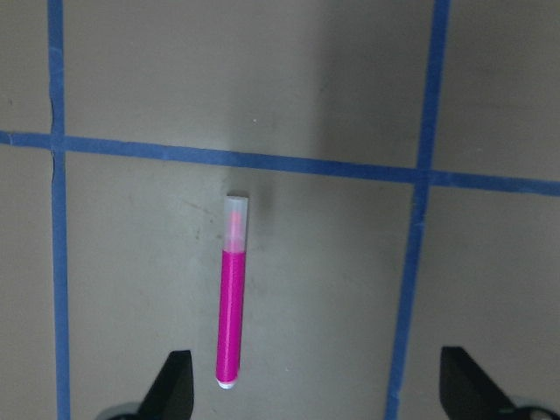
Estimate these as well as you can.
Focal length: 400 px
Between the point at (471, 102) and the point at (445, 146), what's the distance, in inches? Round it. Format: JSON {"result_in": 1}
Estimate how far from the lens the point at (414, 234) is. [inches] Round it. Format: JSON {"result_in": 10}
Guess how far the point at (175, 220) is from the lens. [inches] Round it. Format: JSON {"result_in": 11}
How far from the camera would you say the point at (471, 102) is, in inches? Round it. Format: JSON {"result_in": 9}
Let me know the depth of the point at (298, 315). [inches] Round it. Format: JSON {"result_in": 11}
